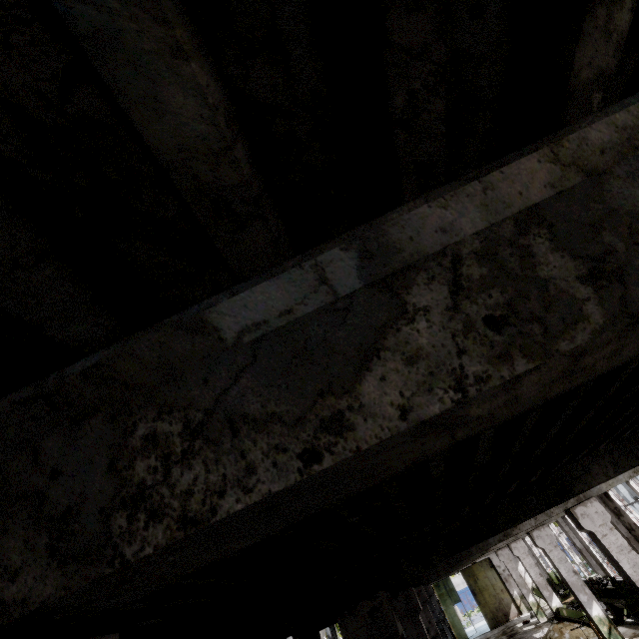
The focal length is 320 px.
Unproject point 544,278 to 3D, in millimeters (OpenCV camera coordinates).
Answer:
(481, -89, 683)

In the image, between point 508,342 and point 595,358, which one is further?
point 595,358

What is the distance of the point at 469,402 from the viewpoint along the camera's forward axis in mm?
648

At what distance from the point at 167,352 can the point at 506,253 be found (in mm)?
797

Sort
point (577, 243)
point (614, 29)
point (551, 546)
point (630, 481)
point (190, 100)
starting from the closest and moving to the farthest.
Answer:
point (190, 100) < point (577, 243) < point (614, 29) < point (630, 481) < point (551, 546)

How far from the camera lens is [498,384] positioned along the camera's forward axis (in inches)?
25.0

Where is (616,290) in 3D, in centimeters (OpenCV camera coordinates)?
(61, -6, 65)

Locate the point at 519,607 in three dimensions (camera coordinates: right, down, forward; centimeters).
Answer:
(1569, 2258, 2505)

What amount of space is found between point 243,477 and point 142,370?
33 cm

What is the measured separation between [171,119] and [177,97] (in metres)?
0.04

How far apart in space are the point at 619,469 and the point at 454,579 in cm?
5717

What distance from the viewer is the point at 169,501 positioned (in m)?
0.65

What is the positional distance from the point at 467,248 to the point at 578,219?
248 mm

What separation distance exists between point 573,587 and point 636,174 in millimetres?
18492

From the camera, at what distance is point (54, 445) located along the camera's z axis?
0.72m

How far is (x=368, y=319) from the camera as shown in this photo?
71cm

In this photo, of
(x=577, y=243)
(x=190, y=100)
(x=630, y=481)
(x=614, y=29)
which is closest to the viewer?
(x=190, y=100)

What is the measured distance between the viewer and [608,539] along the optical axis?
28.9 ft

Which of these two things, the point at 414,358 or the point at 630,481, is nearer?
the point at 414,358

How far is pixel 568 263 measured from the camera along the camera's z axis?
0.69m

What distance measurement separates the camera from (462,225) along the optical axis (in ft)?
2.42

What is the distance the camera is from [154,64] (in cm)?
57

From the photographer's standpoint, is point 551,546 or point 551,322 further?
point 551,546
